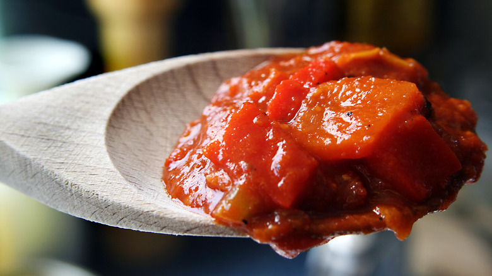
The diced red pepper at (x=259, y=161) appears at a camera distance of 11.9 cm.
In this image, the depth of the orange vegetable chunk at (x=352, y=115) is roughly 12.2 cm.
Measured in 3D, the distance from the diced red pepper at (x=259, y=161) to the orange vegetable chunk at (x=352, y=115) is 2.0 cm.
Along the camera's viewing axis, point (x=46, y=174) is 12.8 cm out.
From point (x=310, y=213) to point (x=339, y=209) it is 0.6 cm.
